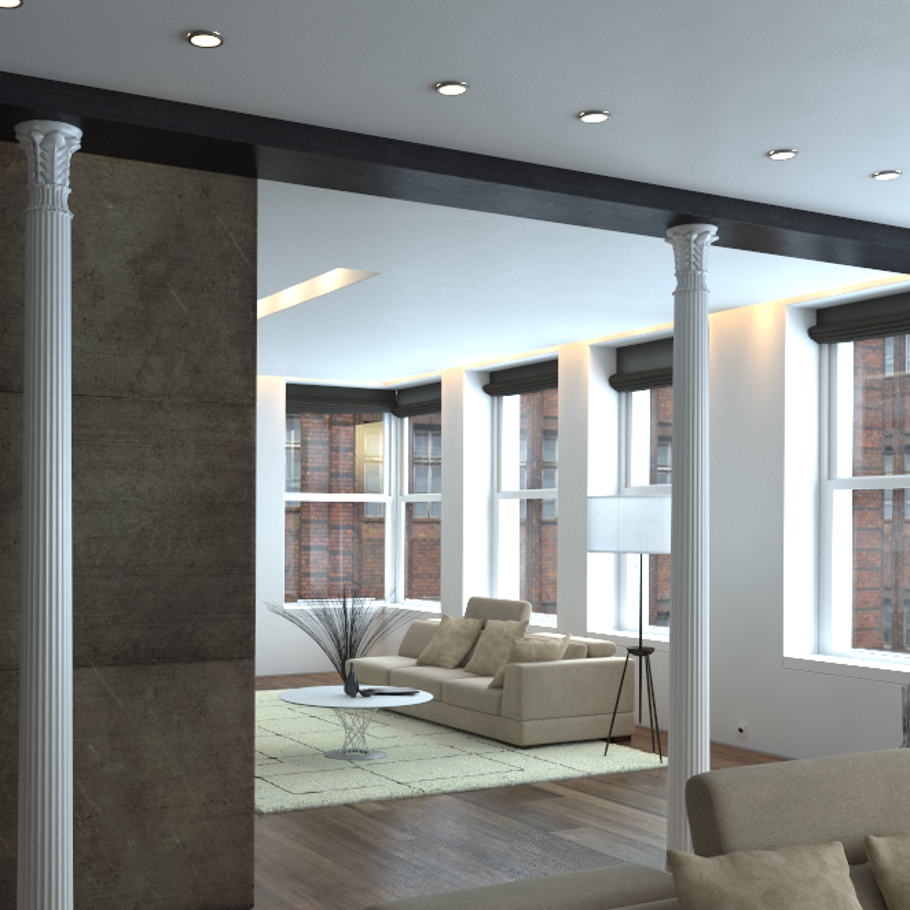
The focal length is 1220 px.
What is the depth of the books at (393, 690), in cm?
815.8
